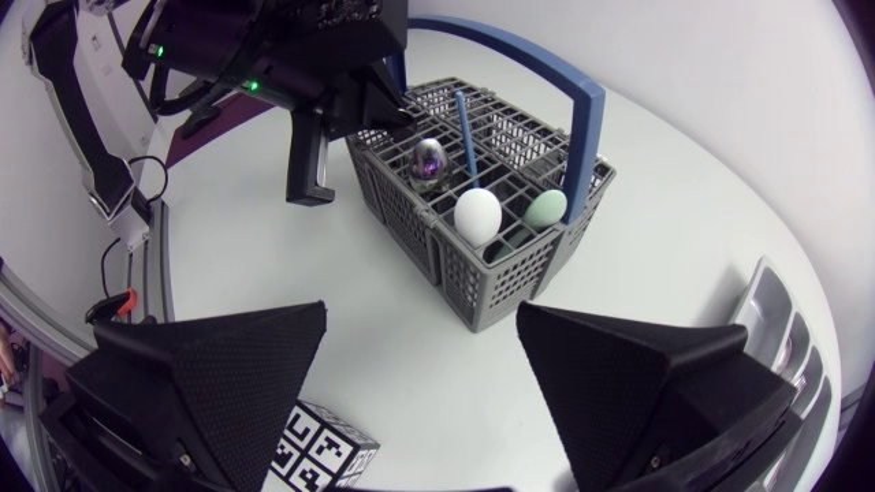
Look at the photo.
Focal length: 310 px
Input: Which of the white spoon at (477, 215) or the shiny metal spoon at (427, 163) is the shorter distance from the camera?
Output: The white spoon is nearer the lens.
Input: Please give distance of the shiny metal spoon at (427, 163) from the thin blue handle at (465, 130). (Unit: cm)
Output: That's roughly 3.2 centimeters.
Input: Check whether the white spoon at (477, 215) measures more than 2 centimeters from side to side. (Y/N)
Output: Y.
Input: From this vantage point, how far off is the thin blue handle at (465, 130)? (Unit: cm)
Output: 18.5 centimeters or so.
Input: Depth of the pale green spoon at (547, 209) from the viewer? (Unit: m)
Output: 0.170 meters, roughly.
